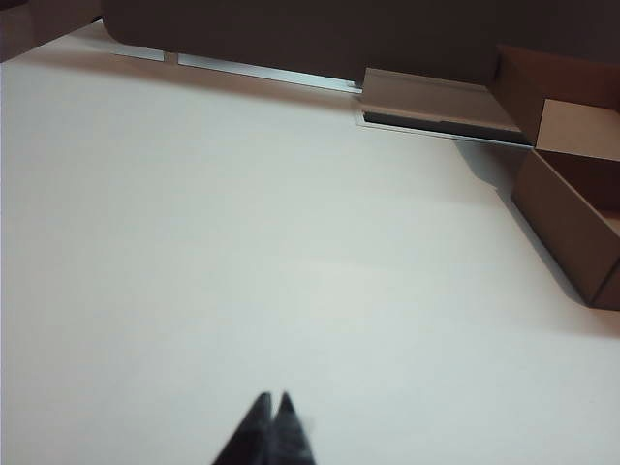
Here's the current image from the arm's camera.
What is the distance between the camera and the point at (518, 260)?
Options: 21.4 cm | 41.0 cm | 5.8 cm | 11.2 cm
41.0 cm
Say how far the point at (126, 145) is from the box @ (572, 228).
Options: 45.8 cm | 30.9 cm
45.8 cm
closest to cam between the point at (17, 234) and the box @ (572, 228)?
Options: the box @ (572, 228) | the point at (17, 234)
the point at (17, 234)
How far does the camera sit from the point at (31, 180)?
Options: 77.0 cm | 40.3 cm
40.3 cm
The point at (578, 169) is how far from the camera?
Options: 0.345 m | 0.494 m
0.494 m
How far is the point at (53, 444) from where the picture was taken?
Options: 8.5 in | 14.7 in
8.5 in
